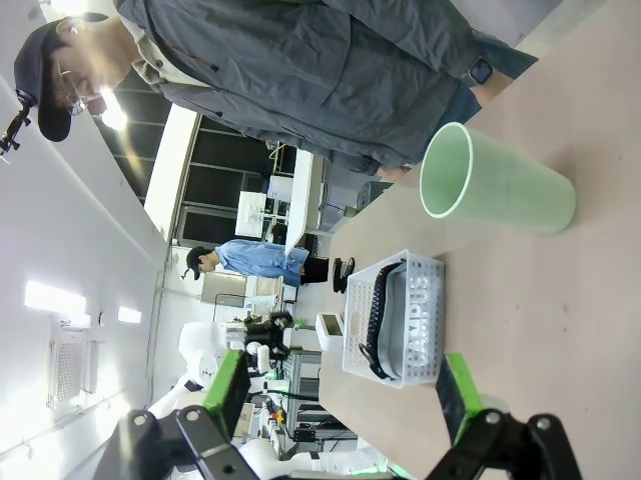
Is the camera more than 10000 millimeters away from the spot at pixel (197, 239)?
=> No
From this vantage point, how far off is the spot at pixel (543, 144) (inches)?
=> 14.9 inches
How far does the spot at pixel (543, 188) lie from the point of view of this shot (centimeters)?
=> 28.8 centimeters
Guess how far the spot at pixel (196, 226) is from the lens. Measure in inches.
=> 216.7 inches
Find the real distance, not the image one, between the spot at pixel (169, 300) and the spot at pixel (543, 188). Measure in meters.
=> 6.001 meters
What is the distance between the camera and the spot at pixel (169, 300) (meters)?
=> 5.641 meters
